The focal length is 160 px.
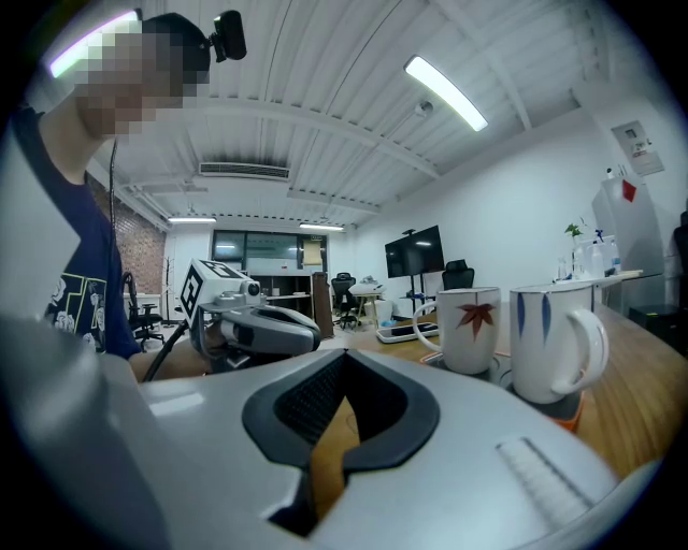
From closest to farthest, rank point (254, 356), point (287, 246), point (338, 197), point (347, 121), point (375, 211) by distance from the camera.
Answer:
point (254, 356) → point (347, 121) → point (338, 197) → point (375, 211) → point (287, 246)

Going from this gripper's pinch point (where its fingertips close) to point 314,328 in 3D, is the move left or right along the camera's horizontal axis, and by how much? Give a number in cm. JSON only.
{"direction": "left", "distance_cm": 2.7}

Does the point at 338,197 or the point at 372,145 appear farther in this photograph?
the point at 338,197

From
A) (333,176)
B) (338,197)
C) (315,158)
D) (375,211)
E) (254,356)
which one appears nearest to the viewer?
(254,356)

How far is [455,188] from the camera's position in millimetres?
2309

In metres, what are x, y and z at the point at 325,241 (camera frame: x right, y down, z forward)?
(-0.661, -0.929, 4.963)

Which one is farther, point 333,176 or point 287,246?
point 287,246

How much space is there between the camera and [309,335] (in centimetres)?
14.6

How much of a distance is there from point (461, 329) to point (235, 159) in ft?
10.811

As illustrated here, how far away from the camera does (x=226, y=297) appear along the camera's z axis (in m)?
0.170

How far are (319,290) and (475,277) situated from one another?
7.523 feet

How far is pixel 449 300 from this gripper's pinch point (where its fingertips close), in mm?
134

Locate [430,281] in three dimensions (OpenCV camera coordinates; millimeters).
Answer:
(1542, 204, 2772)

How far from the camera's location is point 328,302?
205.3cm

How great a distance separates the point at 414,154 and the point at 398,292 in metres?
2.733

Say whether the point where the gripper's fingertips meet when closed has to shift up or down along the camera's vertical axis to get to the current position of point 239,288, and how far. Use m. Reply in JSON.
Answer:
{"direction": "up", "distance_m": 0.028}

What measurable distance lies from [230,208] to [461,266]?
5.111 metres

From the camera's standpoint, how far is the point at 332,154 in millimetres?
2281

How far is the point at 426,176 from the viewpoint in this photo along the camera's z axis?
2.769 meters

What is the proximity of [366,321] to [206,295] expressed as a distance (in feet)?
11.184

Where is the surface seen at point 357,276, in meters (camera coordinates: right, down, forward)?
(0.345, 0.178, 5.039)

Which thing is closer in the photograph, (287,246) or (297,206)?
(297,206)

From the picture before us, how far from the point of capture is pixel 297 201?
3.326 metres

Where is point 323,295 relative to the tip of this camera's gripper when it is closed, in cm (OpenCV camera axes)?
(-28.8, 26.3, 190.5)

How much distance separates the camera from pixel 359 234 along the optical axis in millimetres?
5022

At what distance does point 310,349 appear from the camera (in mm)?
144

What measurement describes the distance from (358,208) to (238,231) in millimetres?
3543
